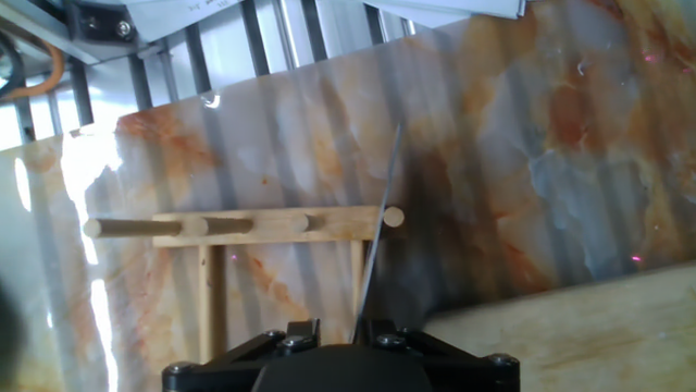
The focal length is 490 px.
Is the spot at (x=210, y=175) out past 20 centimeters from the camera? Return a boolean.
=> True
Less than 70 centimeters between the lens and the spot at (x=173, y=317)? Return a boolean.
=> True
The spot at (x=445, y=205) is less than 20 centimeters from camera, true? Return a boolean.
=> False
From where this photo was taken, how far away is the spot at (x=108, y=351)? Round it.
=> 31 centimeters.
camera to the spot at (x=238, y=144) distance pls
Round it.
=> 32 centimeters.
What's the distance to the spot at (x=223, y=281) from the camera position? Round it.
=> 32 centimeters.
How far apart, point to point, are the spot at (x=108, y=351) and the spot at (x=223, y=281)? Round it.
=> 8 centimeters.
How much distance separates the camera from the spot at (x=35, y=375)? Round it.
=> 31 centimeters.
